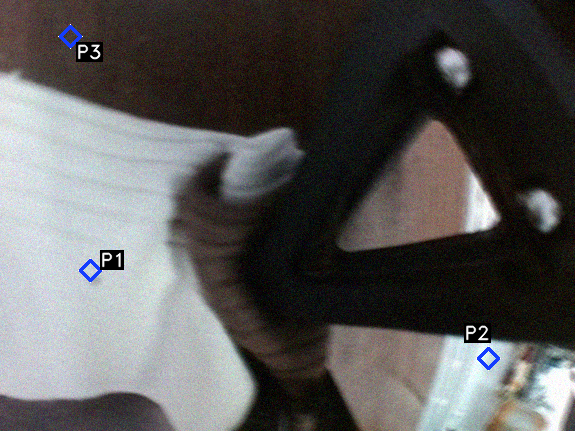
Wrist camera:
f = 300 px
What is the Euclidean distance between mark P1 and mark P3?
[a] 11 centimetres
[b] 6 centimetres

b

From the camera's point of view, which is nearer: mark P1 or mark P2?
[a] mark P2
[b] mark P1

b

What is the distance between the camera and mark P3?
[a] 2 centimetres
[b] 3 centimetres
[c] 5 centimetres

c

